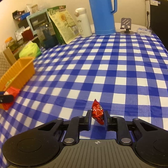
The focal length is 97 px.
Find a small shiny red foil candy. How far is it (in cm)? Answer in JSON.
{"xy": [97, 112], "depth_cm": 13.7}
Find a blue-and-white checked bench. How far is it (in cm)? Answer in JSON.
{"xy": [123, 72], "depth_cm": 26.2}
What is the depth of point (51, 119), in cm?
20.2
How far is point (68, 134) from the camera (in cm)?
6.3
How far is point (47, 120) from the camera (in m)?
0.200
